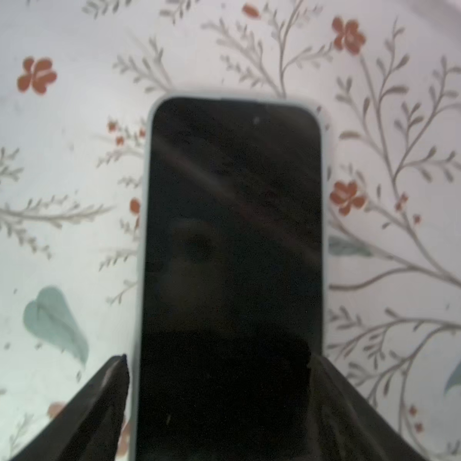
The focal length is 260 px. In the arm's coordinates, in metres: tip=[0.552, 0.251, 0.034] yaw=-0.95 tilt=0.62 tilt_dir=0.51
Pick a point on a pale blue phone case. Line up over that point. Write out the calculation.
Pale blue phone case: pixel (143, 240)
Going straight down, the gripper lands at: (214, 362)
Offset right in the picture ≈ -0.030 m
Offset up in the picture ≈ 0.046 m
Picture right, in the arm's axes = (cos(yaw), sin(yaw)) = (cos(-0.95), sin(-0.95)) = (0.582, -0.813)
Picture up, in the arm's axes = (-sin(yaw), cos(yaw)) = (0.813, 0.582)
Move = offset right × picture right + offset up × picture up = -0.030 × (0.582, -0.813) + 0.046 × (0.813, 0.582) = (0.020, 0.051) m
New position = tip + move = (0.552, 0.251) + (0.020, 0.051) = (0.572, 0.302) m
Length of the move = √(0.020² + 0.051²) = 0.055 m
Lined up before moving (within 0.02 m)? 0.055 ≥ 0.02, so no
